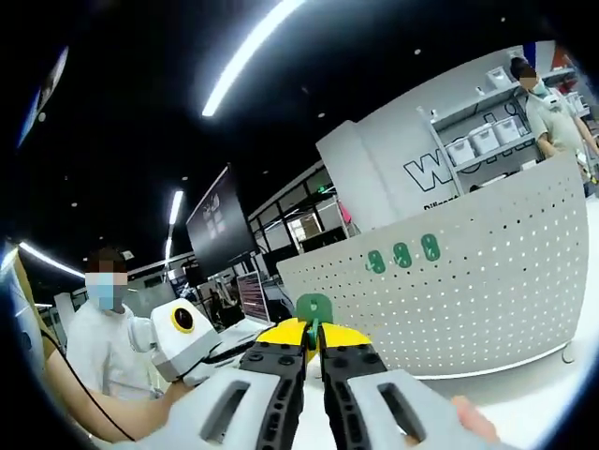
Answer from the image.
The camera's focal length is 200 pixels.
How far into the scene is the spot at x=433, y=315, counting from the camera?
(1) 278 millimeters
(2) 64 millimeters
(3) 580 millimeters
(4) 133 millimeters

1

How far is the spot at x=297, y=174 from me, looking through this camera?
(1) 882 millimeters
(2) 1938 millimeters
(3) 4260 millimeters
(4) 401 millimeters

3

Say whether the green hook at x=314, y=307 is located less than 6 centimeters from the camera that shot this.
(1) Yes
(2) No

2

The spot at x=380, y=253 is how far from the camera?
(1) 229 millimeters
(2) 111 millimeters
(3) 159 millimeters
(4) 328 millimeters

4

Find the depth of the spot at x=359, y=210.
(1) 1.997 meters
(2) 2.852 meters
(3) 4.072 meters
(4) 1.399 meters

2

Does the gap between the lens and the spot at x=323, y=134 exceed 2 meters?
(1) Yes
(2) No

1

